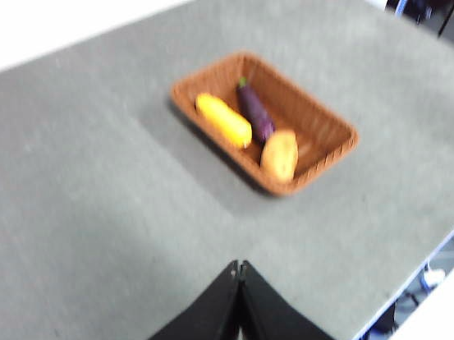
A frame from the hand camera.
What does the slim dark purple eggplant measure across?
3.9 centimeters
